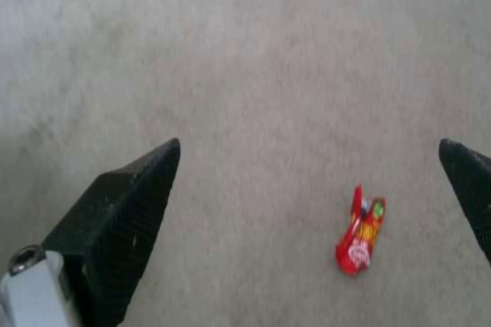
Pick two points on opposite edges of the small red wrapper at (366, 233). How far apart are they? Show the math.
Physical span ≈ 3.1 cm
Edge pixels: (348, 228), (376, 237)
Apparent span = √((376 − 348)² + (237 − 228)²) = 29 px
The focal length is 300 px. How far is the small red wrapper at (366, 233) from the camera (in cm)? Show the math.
Distance = focal length × physical span ÷ apparent span = 300 × 3.1 ÷ 29 = 32.1 cm
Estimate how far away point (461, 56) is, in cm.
43.8
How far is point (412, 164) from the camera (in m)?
0.355
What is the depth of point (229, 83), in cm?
38.3
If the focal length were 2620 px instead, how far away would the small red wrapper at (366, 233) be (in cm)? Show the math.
Distance = focal length × physical span ÷ apparent span = 2620 × 3.1 ÷ 29 = 280.1 cm
